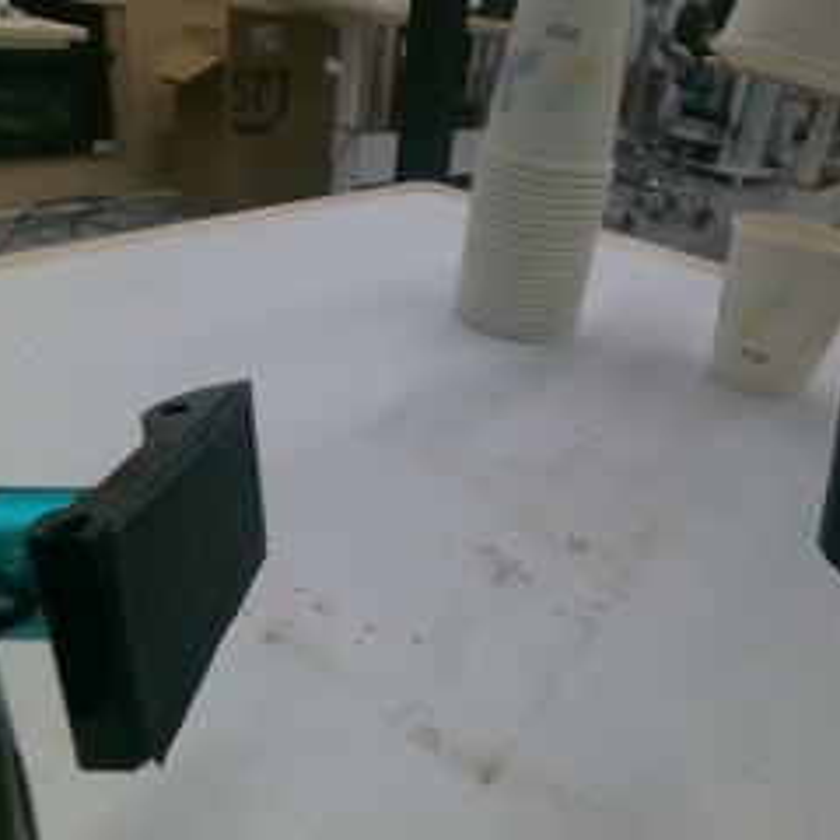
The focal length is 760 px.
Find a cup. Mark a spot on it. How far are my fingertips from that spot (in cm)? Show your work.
Where the fingertips would meet: at (541, 469), depth ≈ 11.4 cm
Cup: at (799, 271), depth ≈ 36.0 cm
Ahead = object depth − fingertip depth = 36.0 − 11.4 = 24.6 cm
Right of the fingertips ≈ 14.4 cm
Down from the fingertips ≈ -7.8 cm
Total distance = √(ahead² + right² + down²) = √(24.6² + 14.4² + (-7.8)²) = 29.6 cm
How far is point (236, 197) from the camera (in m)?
2.519
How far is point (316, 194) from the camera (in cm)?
270.2
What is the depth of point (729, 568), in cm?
26.5
